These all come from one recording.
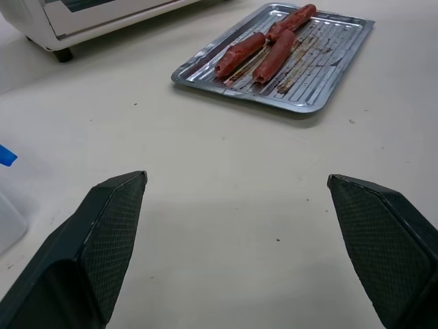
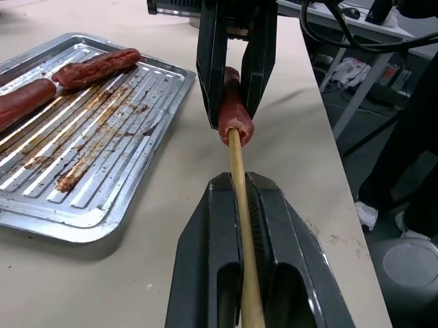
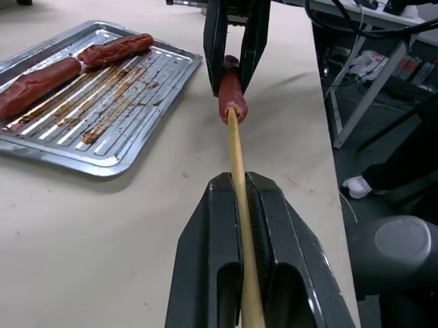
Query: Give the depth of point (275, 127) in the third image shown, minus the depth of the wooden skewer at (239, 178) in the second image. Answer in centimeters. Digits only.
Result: 14.2
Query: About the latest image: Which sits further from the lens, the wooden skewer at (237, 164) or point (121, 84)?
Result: point (121, 84)
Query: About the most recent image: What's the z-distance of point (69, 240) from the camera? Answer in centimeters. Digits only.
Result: 13.0
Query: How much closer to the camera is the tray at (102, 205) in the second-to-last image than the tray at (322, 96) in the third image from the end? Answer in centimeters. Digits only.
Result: 6.6
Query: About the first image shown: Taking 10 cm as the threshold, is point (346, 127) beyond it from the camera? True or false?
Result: True.
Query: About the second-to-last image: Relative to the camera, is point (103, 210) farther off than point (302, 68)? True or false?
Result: False.
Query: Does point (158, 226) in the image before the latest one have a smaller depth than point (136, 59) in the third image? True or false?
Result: True.
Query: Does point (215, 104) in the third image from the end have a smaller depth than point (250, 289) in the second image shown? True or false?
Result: False.
